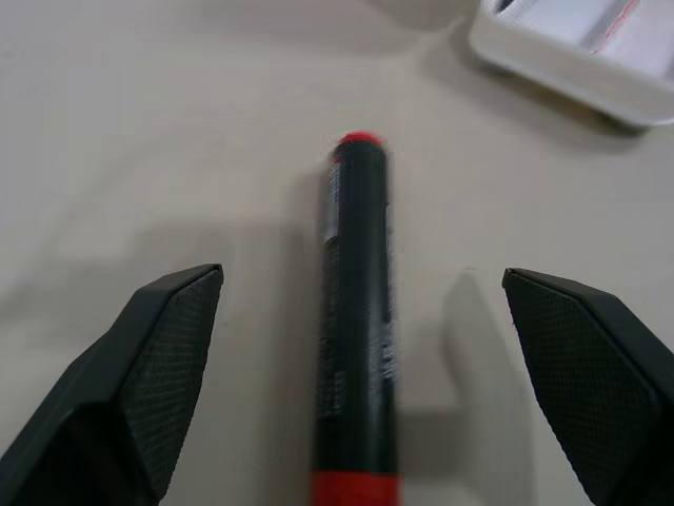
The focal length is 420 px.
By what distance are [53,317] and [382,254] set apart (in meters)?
0.093

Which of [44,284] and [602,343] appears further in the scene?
[44,284]

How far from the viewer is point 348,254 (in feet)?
0.362

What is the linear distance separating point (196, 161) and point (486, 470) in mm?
126

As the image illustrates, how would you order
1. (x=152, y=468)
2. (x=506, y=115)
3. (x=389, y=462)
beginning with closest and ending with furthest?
1. (x=152, y=468)
2. (x=389, y=462)
3. (x=506, y=115)

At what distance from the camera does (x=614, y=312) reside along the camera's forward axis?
0.230 feet

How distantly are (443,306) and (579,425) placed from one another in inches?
2.06

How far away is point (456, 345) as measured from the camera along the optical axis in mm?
114

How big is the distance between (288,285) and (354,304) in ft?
0.089

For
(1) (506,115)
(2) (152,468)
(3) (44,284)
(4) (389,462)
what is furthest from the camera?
(1) (506,115)

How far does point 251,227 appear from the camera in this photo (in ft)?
0.430

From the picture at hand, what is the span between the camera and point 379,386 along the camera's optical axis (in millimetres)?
96

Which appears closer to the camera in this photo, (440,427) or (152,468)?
(152,468)

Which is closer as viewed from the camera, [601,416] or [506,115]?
[601,416]

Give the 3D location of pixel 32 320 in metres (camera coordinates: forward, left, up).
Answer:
(0.114, 0.085, -0.018)

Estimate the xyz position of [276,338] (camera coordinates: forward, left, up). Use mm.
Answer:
(115, 17, -23)

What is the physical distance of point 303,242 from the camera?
0.130m

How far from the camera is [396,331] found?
11.7cm

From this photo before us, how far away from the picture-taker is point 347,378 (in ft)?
0.316

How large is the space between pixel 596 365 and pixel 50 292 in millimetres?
135

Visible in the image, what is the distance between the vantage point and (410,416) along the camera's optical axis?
0.106 m

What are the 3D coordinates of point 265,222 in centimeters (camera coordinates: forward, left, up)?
(13.2, 2.2, 1.0)

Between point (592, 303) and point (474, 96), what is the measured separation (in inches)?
4.56
